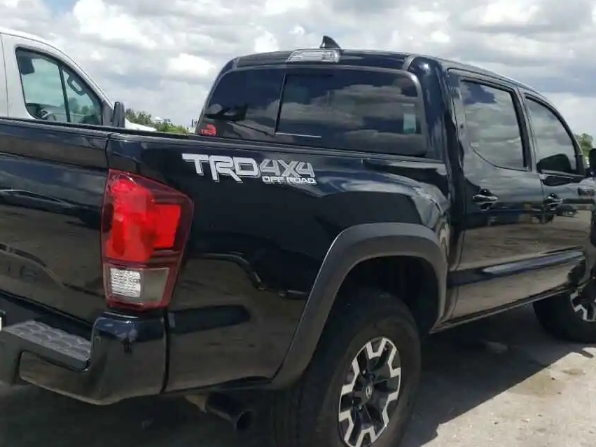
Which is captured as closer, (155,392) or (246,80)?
(155,392)

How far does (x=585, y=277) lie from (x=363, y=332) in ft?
10.1

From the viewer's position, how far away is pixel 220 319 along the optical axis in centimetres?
265

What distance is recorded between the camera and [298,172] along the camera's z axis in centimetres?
290

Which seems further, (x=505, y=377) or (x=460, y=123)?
(x=505, y=377)

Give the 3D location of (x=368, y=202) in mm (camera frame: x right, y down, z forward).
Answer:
(296, -86, 3203)

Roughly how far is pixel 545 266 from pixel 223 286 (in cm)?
298

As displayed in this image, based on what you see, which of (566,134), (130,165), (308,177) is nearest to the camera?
(130,165)

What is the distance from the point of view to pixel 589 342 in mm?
6191

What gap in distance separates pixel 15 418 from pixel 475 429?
8.13ft

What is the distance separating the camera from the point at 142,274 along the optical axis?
2.40 metres

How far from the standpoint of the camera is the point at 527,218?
4611mm

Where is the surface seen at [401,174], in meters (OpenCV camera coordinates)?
(0.47, -0.22, 3.50)

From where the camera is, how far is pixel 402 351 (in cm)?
353

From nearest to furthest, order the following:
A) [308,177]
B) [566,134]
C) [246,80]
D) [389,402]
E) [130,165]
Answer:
[130,165] → [308,177] → [389,402] → [246,80] → [566,134]

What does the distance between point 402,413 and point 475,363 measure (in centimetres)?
201

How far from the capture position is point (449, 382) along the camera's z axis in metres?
4.98

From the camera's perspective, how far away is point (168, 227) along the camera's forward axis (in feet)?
7.99

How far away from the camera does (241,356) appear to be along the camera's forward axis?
9.05 feet

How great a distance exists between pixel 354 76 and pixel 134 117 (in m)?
9.93

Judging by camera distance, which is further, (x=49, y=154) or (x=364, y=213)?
(x=364, y=213)

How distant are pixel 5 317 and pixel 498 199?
267 cm

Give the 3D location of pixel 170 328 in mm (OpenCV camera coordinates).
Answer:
(-424, 350, 2487)
